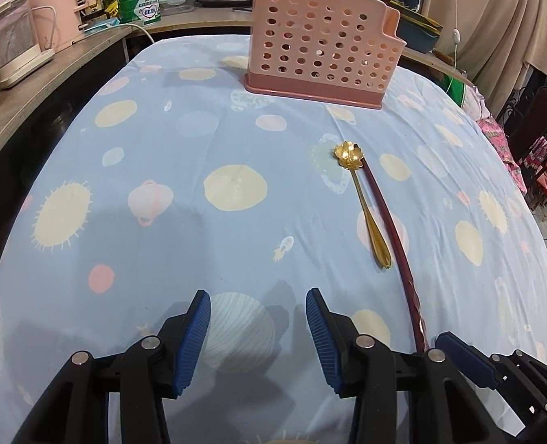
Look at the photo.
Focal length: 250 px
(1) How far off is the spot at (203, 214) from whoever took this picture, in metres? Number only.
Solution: 0.165
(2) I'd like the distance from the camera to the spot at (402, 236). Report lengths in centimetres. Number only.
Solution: 17.7
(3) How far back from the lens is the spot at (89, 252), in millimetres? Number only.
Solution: 136
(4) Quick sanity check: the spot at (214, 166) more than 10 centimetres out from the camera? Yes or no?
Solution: Yes
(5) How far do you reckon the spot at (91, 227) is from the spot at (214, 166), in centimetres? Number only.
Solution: 10.7
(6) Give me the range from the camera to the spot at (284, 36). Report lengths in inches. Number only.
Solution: 8.3
